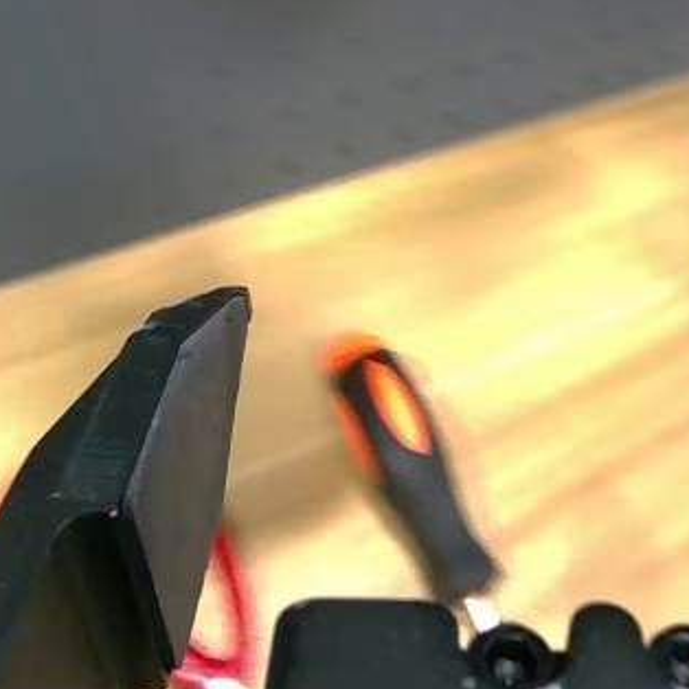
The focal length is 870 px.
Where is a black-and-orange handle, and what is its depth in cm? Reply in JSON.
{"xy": [385, 418], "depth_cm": 25.4}
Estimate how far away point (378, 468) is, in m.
0.250
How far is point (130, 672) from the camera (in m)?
0.090
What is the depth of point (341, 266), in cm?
31.3
